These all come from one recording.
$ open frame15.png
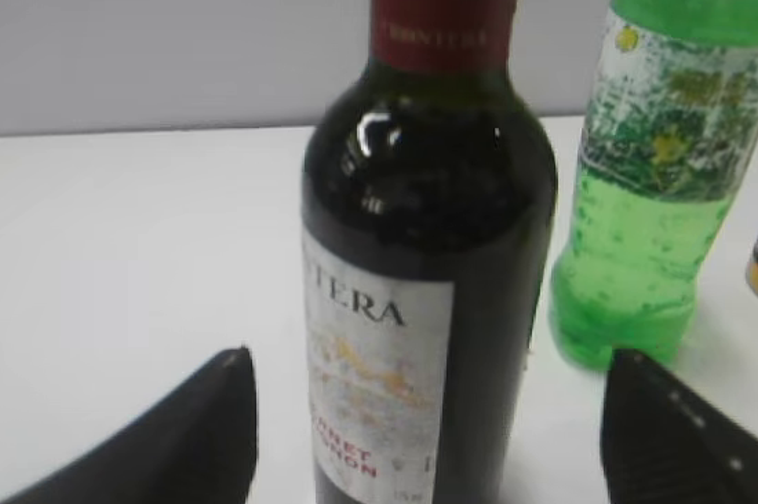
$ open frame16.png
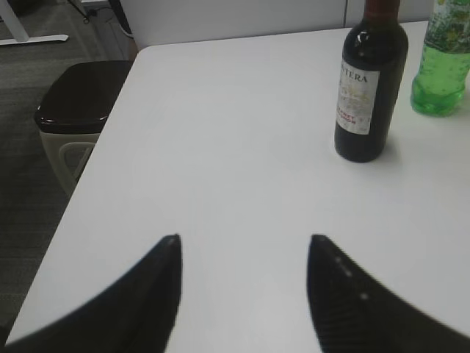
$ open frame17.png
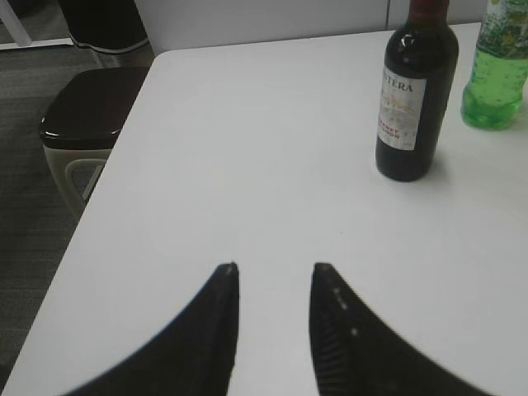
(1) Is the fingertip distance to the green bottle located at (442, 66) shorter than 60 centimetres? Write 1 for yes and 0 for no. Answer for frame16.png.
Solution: 1
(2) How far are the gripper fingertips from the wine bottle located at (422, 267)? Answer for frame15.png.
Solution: 2.9 centimetres.
